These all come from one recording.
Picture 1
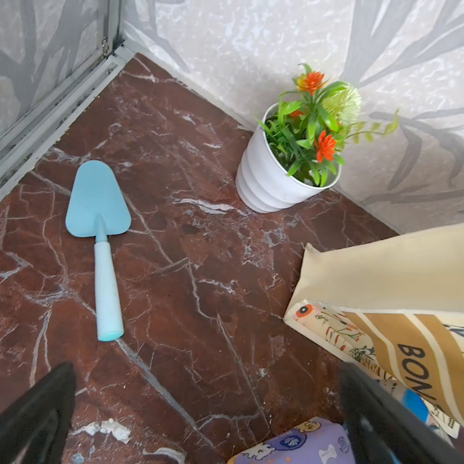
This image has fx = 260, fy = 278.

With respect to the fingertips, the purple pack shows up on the right side of the frame.
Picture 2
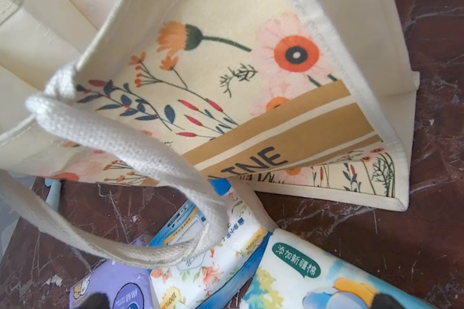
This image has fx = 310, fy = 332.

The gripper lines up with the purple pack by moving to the left.
